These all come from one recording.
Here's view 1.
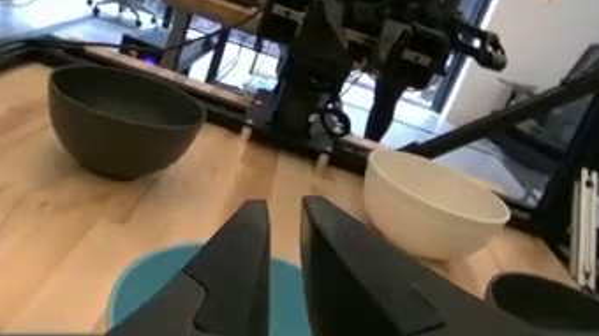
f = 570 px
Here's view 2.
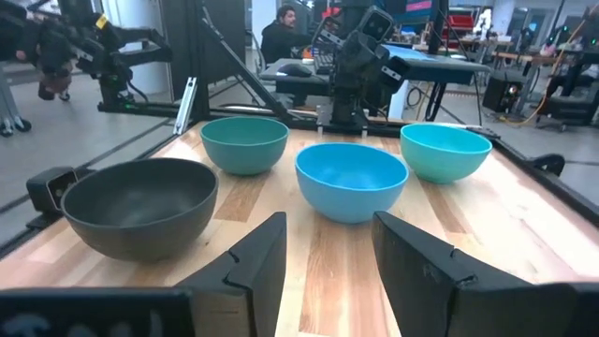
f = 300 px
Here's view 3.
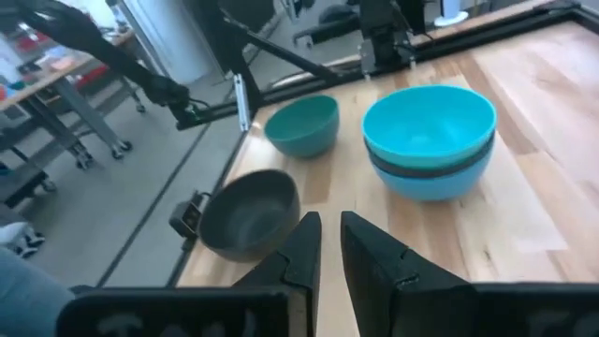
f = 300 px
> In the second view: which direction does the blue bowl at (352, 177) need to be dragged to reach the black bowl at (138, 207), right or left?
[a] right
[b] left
b
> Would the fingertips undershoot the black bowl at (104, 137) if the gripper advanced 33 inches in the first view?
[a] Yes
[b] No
b
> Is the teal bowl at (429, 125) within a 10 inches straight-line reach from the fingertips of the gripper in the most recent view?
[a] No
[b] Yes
a
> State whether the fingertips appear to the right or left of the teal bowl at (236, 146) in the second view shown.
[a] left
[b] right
b
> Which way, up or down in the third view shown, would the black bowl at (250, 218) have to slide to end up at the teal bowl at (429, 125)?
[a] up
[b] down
a
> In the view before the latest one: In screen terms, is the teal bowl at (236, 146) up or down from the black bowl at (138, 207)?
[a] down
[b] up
b
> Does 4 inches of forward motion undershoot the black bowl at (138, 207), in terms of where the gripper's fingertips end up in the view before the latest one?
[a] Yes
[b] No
a
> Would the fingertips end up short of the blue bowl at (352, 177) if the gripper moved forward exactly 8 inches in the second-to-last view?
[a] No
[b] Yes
b
